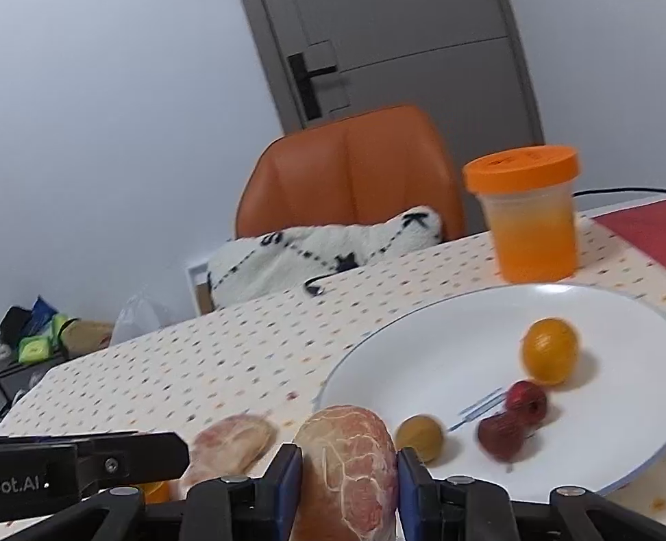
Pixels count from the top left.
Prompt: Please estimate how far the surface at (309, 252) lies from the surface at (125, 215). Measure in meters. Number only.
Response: 1.15

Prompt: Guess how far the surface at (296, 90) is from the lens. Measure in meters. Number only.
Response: 1.70

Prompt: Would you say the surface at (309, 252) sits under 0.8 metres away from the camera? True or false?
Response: False

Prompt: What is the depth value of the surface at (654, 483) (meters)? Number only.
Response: 0.19

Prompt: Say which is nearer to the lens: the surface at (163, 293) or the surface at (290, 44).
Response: surface at (290, 44)

